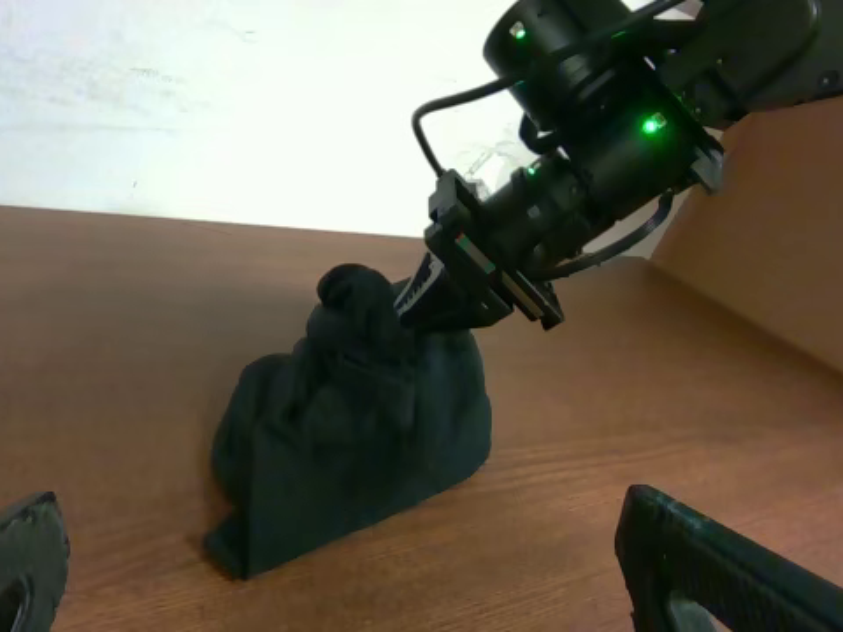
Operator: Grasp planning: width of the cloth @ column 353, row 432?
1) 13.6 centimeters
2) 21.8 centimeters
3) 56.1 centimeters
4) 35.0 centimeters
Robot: 1
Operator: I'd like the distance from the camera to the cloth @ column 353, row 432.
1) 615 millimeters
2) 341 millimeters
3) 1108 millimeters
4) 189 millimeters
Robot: 2
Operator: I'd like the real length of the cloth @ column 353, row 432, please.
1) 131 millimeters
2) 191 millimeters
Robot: 2
